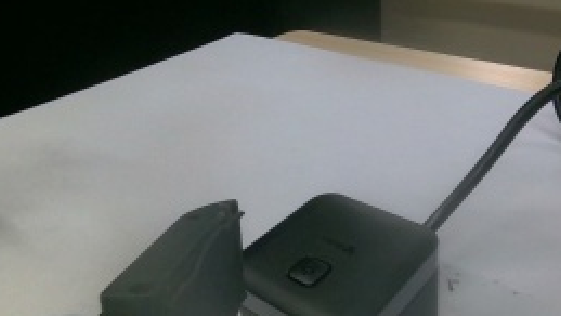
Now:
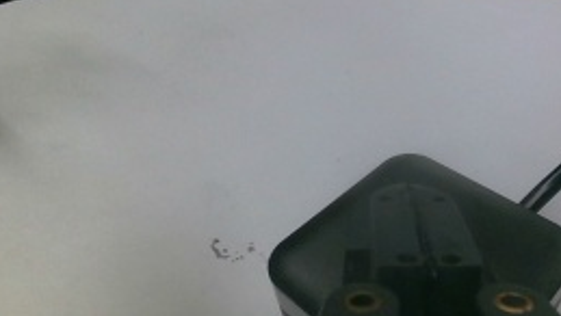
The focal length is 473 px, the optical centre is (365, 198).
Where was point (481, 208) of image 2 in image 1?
[374, 221]
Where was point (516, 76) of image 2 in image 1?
[429, 142]
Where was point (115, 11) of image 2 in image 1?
[95, 119]
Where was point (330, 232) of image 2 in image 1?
[269, 247]
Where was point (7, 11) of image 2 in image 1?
out of view
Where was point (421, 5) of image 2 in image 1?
[353, 94]
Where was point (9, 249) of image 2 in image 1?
[13, 311]
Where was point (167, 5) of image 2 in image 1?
[141, 110]
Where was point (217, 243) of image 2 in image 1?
hidden
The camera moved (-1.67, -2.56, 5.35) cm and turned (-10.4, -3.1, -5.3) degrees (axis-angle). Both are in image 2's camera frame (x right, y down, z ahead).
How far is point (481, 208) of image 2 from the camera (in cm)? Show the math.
Match in image 1: (374, 221)
Lens distortion: small
Corrected for the turn = (374, 221) rotated by (10.4, 3.1, 5.3) degrees = (402, 137)
Parallax in x = 402 - 481 = -79 px
Pixels from centre = 402 - 365 = 37 px
Depth = (focal length × move right - pixels from centre × move ahead) / parallax = (473 × (-1.67) - 37 × 5.35) / (-79) = (-789.91 - 197.95) / (-79) = -987.86 / (-79) = 12.5 cm
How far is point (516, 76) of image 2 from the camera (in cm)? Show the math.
Match in image 1: (429, 142)
Lens distortion: small
Corrected for the turn = (429, 142) rotated by (10.4, 3.1, 5.3) degrees = (468, 59)
Parallax in x = 468 - 516 = -48 px
Pixels from centre = 468 - 365 = 103 px
Depth = (focal length × move right - pixels from centre × move ahead) / parallax = (473 × (-1.67) - 103 × 5.35) / (-48) = (-789.91 - 551.05) / (-48) = -1340.96 / (-48) = 27.9 cm
